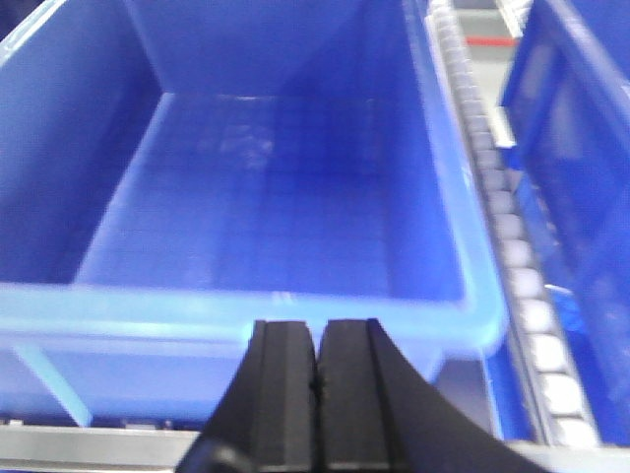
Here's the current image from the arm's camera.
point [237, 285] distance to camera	17 inches
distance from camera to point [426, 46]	16 inches
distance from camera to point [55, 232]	18 inches
